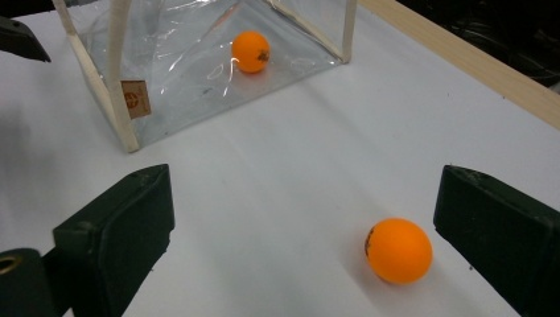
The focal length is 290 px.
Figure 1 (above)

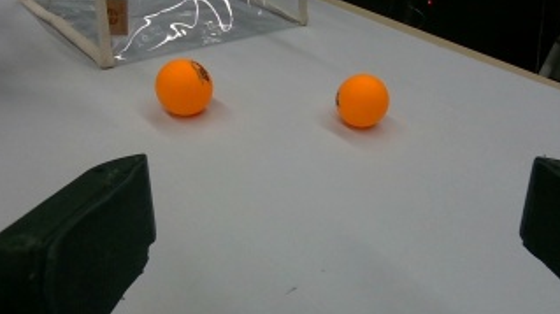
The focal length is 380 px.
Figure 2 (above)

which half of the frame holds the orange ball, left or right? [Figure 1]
right

